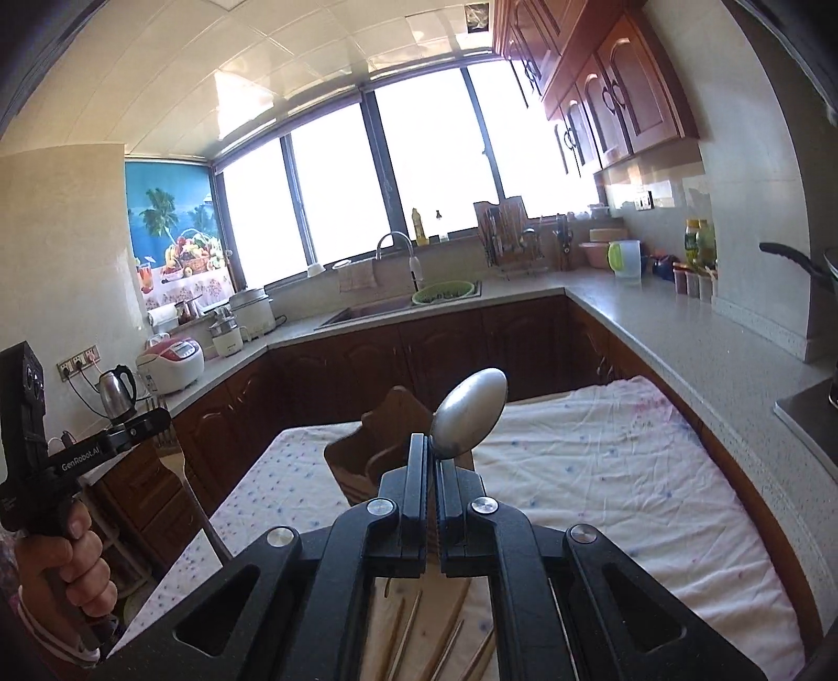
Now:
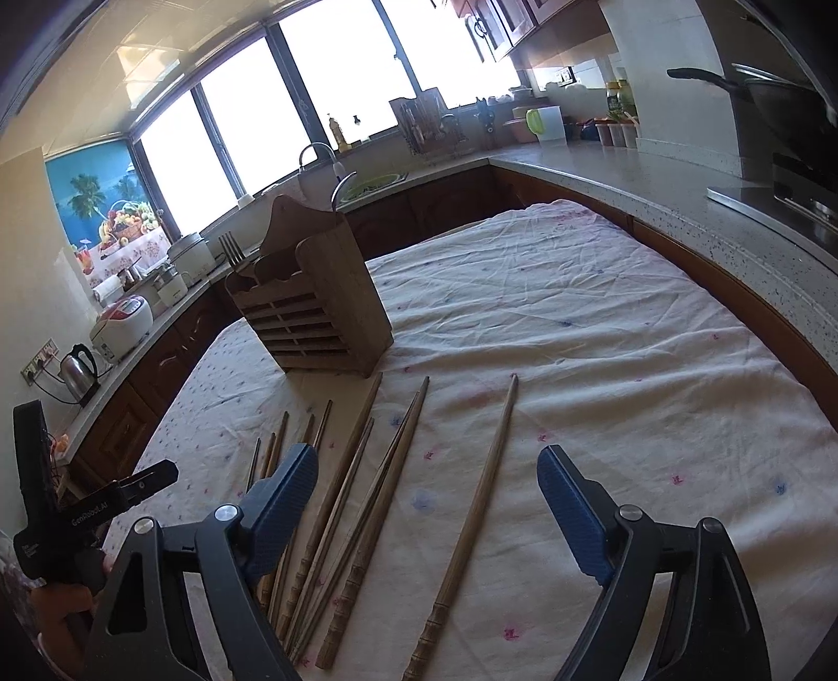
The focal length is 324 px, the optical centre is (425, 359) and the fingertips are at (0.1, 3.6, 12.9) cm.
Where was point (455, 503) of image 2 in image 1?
out of view
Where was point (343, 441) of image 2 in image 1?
[436, 633]
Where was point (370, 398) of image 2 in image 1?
[460, 600]
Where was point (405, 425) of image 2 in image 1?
[491, 636]
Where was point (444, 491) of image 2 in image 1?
out of view
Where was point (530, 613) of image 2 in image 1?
out of view
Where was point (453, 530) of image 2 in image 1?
out of view
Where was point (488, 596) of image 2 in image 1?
out of view
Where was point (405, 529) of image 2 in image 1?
out of view
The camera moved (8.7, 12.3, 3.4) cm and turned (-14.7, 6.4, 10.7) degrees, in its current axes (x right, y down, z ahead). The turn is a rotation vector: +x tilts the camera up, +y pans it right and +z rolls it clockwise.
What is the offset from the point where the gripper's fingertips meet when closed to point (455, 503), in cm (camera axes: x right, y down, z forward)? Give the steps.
Same point in image 1: out of view, so can't triangulate
Depth by eye: about 17.4 cm
Right of the camera: about 1.7 cm
Down from the camera: about 8.3 cm
From the fingertips = (right, down, depth) - fingertips = (1.7, 8.3, 17.4) - (0.1, 3.6, 12.9) = (1.6, 4.7, 4.5) cm
Would closing now pinch that exact spot? no
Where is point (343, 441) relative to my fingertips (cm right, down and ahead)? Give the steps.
Same point in image 1: (436, 633)
Lens distortion: too large to triangulate
Depth by eye: about 24.5 cm
Right of the camera: about -6.5 cm
Down from the camera: about 6.5 cm
From the fingertips = (right, down, depth) - fingertips = (-6.5, 6.5, 24.5) - (0.1, 3.6, 12.9) = (-6.6, 2.9, 11.6) cm
Would closing now pinch that exact spot? no
